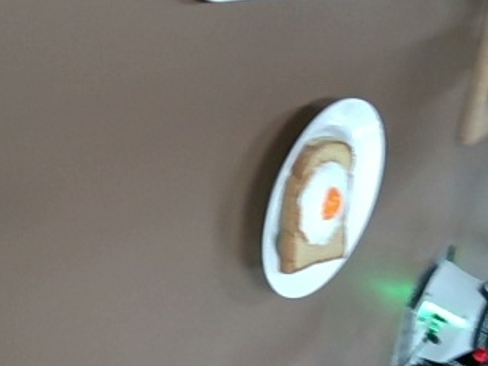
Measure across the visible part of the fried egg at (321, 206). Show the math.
Real span ~ 8.8 cm
Opposite edges: (316, 245), (327, 163)
Apparent span = sqrt((327 - 316)**2 + (245 - 163)**2) = 83 px
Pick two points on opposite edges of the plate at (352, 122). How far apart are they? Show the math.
Real span ~ 22.0 cm
Opposite edges: (283, 296), (362, 100)
Apparent span = sqrt((362 - 283)**2 + (296 - 100)**2) = 211 px
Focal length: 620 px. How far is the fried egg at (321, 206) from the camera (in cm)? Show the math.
Distance = focal length * real span / apparent span = 620 * 8.8 / 83 = 65.7 cm
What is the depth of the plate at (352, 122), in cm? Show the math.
Distance = focal length * real span / apparent span = 620 * 22.0 / 211 = 64.6 cm
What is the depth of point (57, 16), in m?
0.365
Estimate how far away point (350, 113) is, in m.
0.633
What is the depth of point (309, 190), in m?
0.620
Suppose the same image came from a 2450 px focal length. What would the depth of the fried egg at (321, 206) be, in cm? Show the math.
Distance = focal length * real span / apparent span = 2450 * 8.8 / 83 = 259.8 cm
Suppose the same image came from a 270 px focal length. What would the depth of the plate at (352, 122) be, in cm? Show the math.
Distance = focal length * real span / apparent span = 270 * 22.0 / 211 = 28.2 cm
